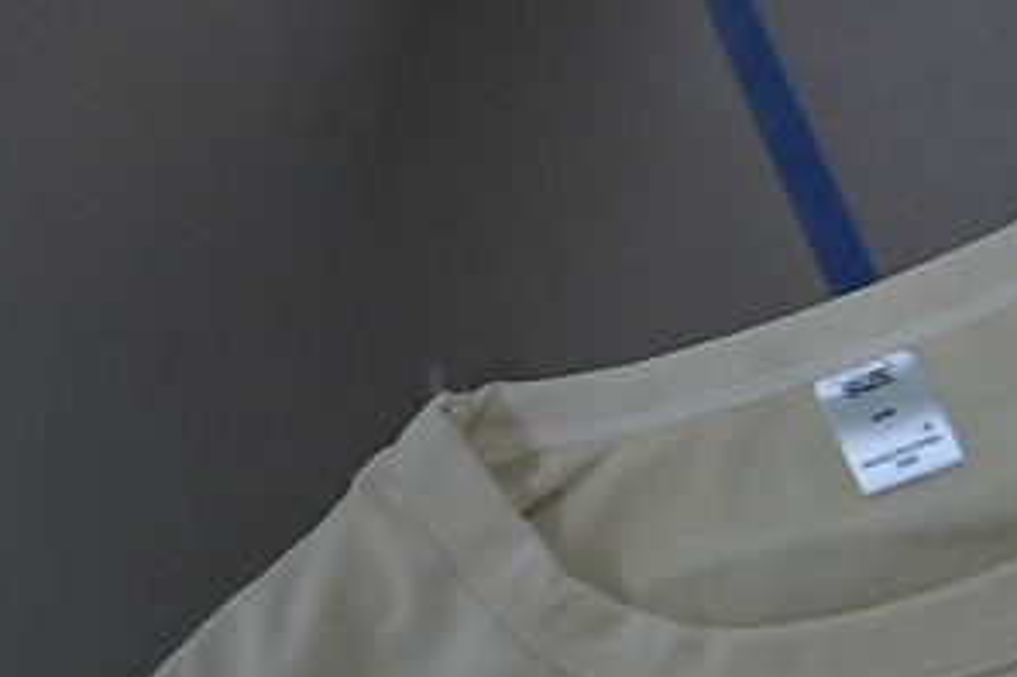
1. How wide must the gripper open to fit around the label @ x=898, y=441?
About 2.1 cm.
